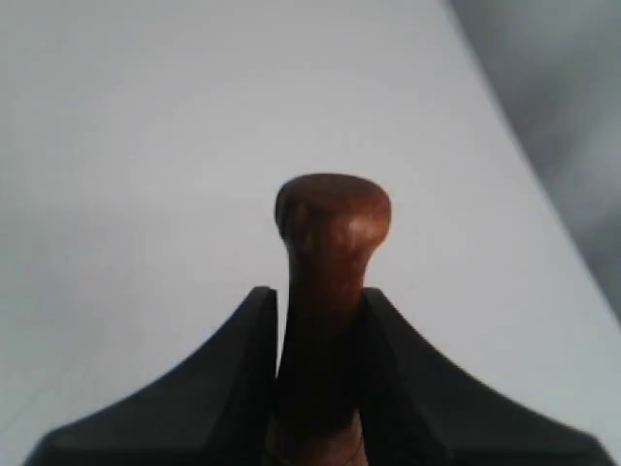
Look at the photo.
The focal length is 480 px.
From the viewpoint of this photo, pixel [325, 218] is 9.5 cm away.
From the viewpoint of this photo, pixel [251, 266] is 35.3 cm away.
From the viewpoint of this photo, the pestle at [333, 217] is 9.5 cm away.
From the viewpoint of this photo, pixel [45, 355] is 27.1 cm away.
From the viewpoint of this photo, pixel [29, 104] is 33.5 cm away.
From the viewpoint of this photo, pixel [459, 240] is 46.2 cm away.
